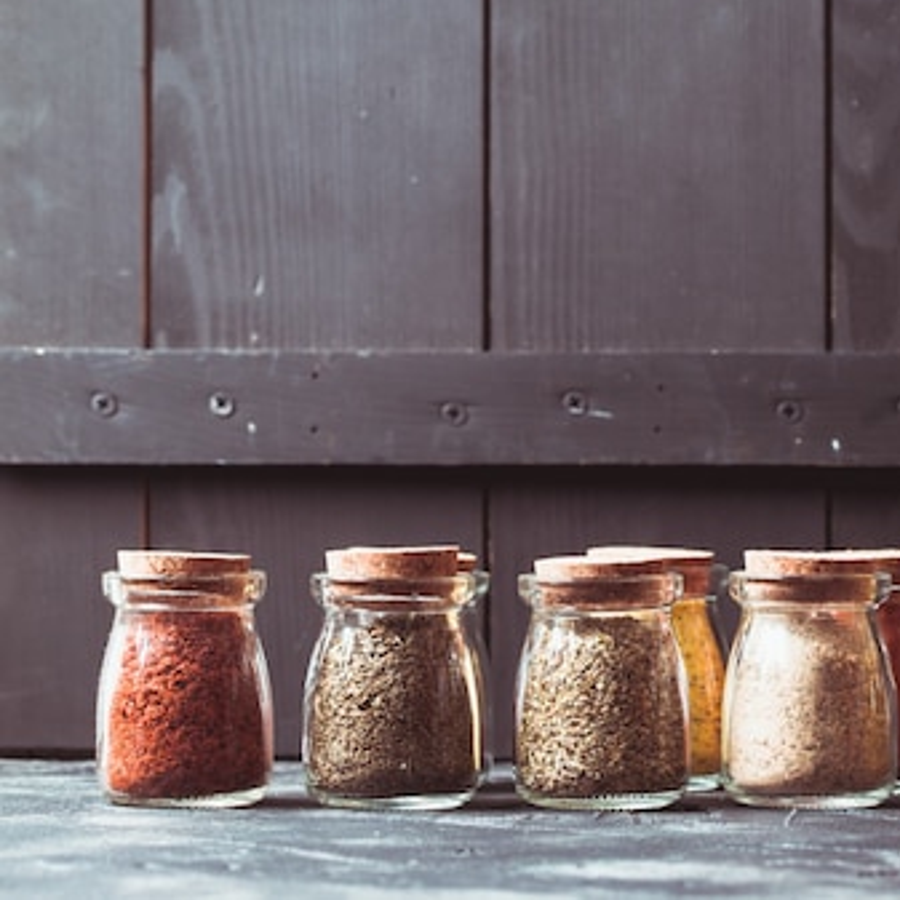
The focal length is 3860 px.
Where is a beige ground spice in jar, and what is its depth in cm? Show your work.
Pixel: (807, 687)
Edges: (799, 554), (815, 805)
Span in the image = √((815 − 799)² + (805 − 554)²) = 252 px
Physical span ≈ 8.0 cm
Distance from the camera = focal length × physical span / span in the image = 3860 × 8.0 / 252 = 122.5 cm
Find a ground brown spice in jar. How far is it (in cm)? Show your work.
Pixel: (396, 682)
Edges: (391, 802), (399, 548)
Span in the image = √((399 − 391)² + (802 − 548)²) = 254 px
Physical span ≈ 8.0 cm
Distance from the camera = focal length × physical span / span in the image = 3860 × 8.0 / 254 = 121.6 cm
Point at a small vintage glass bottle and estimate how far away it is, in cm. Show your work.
Pixel: (602, 687)
Edges: (594, 562), (604, 805)
Span in the image = √((604 − 594)² + (805 − 562)²) = 243 px
Physical span ≈ 7.6 cm
Distance from the camera = focal length × physical span / span in the image = 3860 × 7.6 / 243 = 120.7 cm
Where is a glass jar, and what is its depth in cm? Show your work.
Pixel: (182, 682)
Edges: (182, 554), (185, 805)
Span in the image = √((185 − 182)² + (805 − 554)²) = 251 px
Physical span ≈ 8.0 cm
Distance from the camera = focal length × physical span / span in the image = 3860 × 8.0 / 251 = 123.0 cm
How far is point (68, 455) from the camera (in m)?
1.388
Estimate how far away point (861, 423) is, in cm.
138.3
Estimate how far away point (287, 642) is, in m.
1.399
